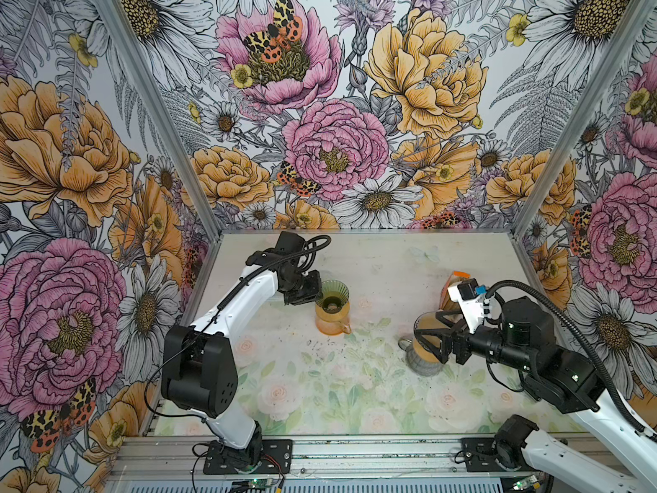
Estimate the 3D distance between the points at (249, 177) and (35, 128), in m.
0.575
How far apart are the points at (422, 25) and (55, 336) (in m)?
1.047
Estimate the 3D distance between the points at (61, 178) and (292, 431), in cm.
73.5
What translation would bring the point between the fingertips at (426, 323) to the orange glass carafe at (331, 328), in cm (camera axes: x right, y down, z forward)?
-22.0, 7.3, 29.4
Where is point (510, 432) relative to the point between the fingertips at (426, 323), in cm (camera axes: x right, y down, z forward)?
17.7, 22.9, 0.1
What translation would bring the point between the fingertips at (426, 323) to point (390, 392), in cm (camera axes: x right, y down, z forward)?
-5.4, 22.1, 18.7
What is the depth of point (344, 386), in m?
0.863
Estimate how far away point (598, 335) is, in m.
0.879
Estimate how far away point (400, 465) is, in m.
0.743
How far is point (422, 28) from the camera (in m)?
0.790
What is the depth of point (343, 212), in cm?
122.2
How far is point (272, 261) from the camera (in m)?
0.603
